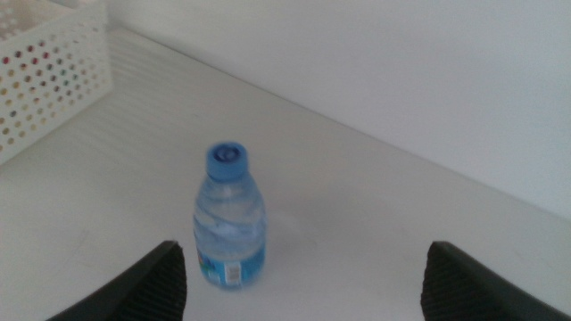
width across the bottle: 60 mm.
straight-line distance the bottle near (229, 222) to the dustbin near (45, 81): 337 mm.
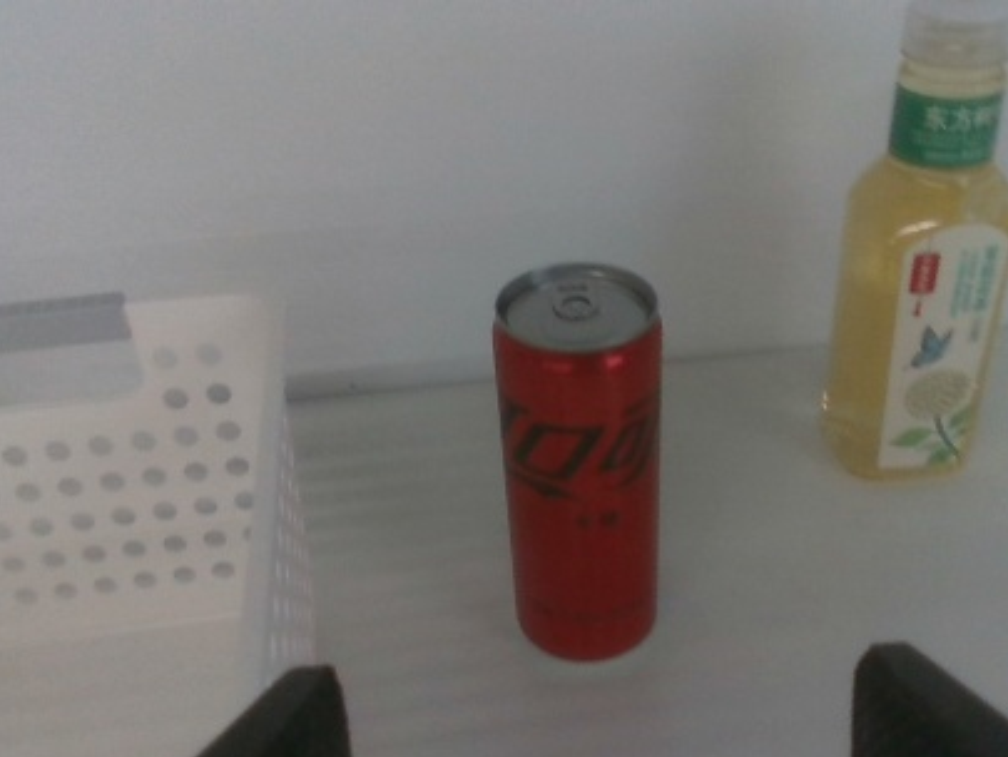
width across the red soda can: 51 mm.
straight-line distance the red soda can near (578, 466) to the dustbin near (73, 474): 190 mm.
